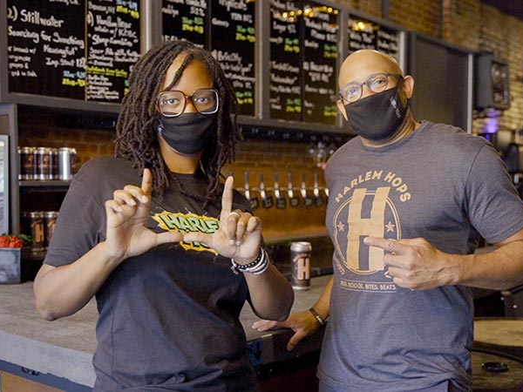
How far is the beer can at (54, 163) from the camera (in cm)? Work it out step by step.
Edge pixels: (53, 148), (53, 179)
True size ≈ 15.8 cm
Size in pixels = 179 - 148 = 31 px
Focal length ≈ 650 px
Depth = focal length · true size / size in pixels = 650 · 15.8 / 31 = 331.3 cm
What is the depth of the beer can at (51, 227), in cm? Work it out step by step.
Edge pixels: (53, 210), (47, 247)
True size ≈ 18.0 cm
Size in pixels = √((53 - 47)² + (247 - 210)²) = 37 px
Depth = focal length · true size / size in pixels = 650 · 18.0 / 37 = 316.2 cm
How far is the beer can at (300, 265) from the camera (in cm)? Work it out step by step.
Edge pixels: (300, 241), (300, 290)
True size ≈ 20.1 cm
Size in pixels = 290 - 241 = 49 px
Depth = focal length · true size / size in pixels = 650 · 20.1 / 49 = 266.6 cm
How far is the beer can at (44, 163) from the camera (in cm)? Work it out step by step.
Edge pixels: (42, 146), (43, 180)
True size ≈ 16.3 cm
Size in pixels = √((43 - 42)² + (180 - 146)²) = 34 px
Depth = focal length · true size / size in pixels = 650 · 16.3 / 34 = 311.6 cm
